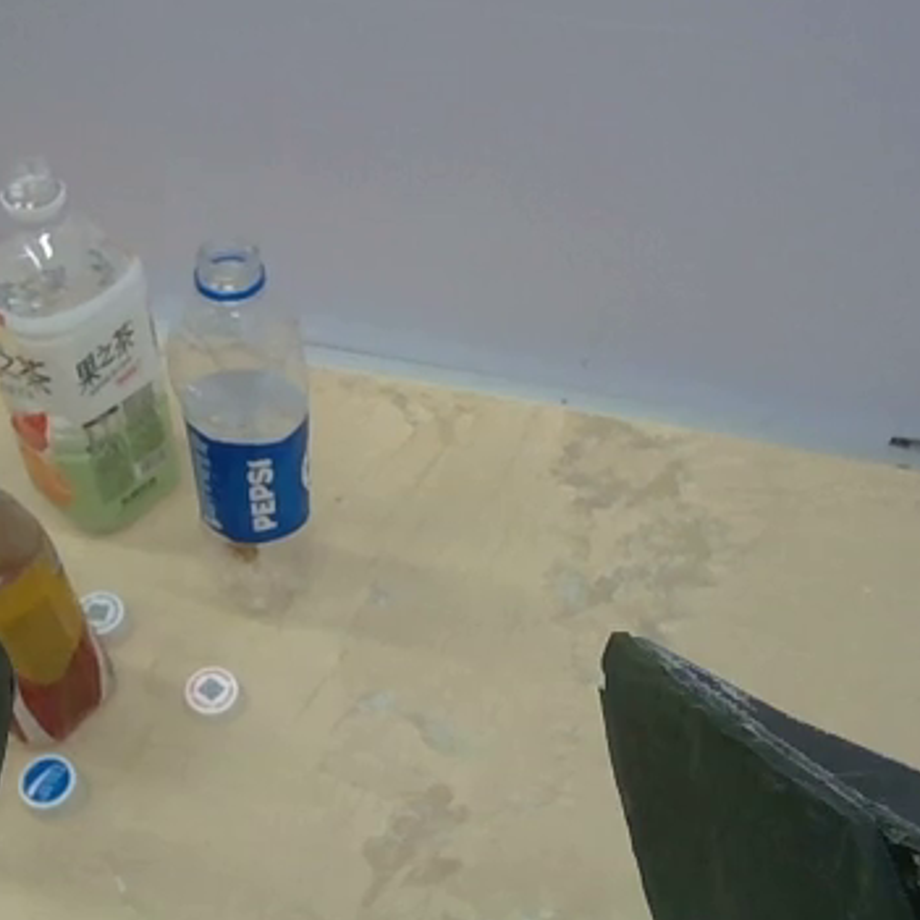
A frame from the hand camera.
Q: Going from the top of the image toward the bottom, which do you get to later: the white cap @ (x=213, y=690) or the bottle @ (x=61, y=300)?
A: the white cap
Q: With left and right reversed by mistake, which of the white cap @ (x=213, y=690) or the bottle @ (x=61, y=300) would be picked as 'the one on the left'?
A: the white cap
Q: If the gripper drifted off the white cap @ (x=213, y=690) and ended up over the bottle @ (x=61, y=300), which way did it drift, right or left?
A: left
